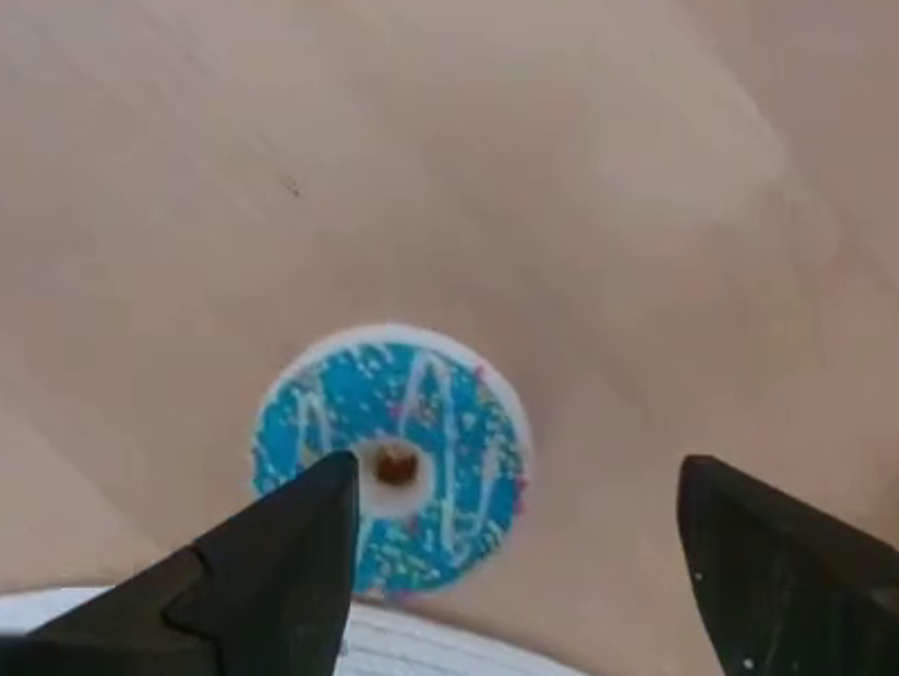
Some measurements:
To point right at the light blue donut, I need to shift 0.022 m left and 0.012 m up.
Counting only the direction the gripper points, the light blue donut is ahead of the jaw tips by 0.017 m.
